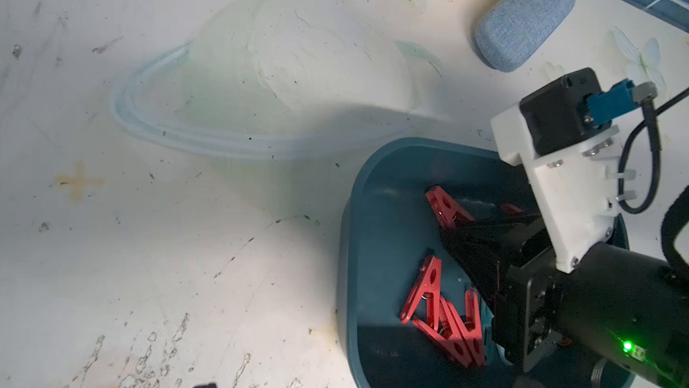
- If the camera turned toward the red clothespin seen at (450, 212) and badly overshot, from which edge of the view would the red clothespin leave, left or right?
- Left.
- In a right-to-left scan of the image, is the red clothespin met after or before the midpoint?
- Before.
